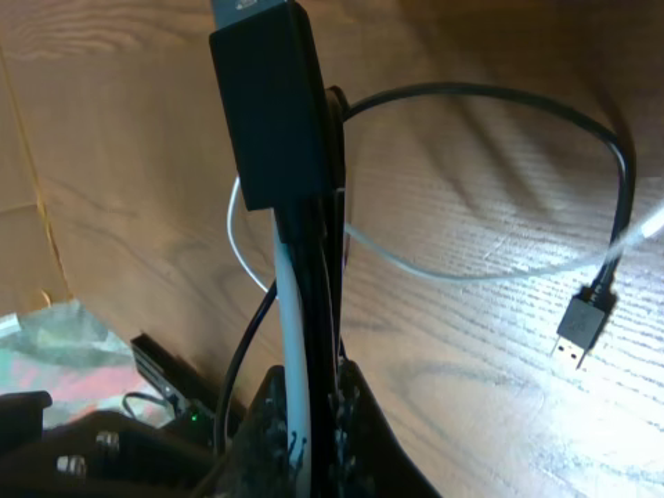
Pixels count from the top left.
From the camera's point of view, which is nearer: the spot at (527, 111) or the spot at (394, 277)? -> The spot at (527, 111).
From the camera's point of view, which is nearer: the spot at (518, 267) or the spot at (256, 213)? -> The spot at (518, 267).
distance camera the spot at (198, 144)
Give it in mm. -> Around 384 millimeters.
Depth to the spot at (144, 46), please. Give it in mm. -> Around 394 millimeters.
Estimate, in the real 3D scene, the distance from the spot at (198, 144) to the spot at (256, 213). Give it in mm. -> Around 89 millimeters.
